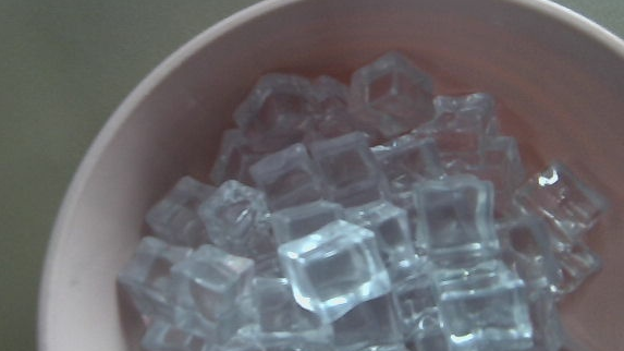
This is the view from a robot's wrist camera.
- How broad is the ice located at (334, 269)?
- 1.1 inches
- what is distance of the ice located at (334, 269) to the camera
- 6.0 inches
